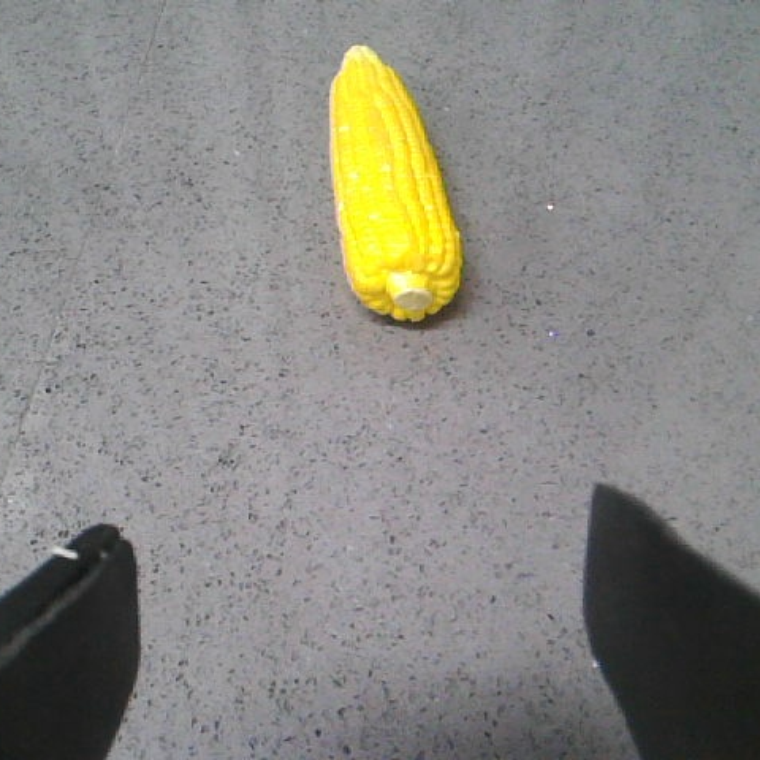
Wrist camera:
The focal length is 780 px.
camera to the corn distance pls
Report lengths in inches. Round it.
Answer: 13 inches
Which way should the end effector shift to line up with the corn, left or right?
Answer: Right
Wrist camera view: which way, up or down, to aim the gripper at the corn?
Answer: Up
